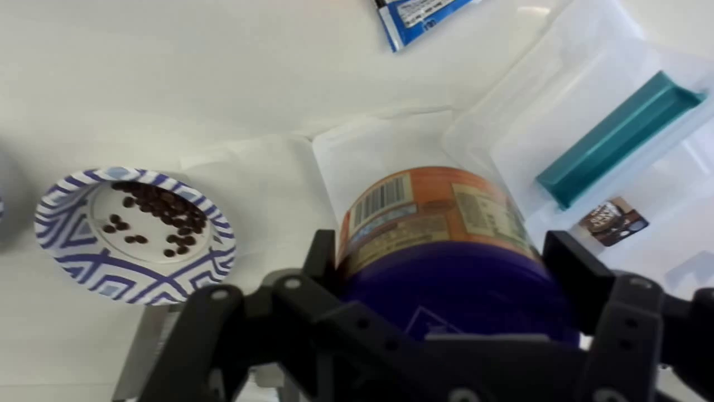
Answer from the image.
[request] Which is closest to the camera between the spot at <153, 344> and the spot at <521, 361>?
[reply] the spot at <521, 361>
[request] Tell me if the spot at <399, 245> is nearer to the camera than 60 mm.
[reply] no
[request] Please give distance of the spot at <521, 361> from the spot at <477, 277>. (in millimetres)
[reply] 36 mm
